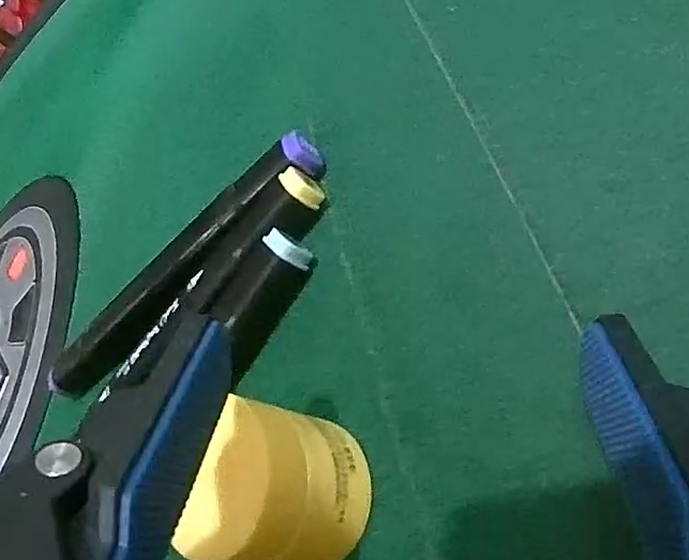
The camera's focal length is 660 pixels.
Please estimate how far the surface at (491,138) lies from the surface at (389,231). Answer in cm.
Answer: 3.6 cm
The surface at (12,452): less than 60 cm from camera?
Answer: yes
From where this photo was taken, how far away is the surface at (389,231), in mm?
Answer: 174 mm
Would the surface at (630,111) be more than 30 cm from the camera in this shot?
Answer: no
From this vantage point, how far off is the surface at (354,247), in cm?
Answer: 18.1 cm
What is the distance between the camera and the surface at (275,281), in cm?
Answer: 18.1 cm
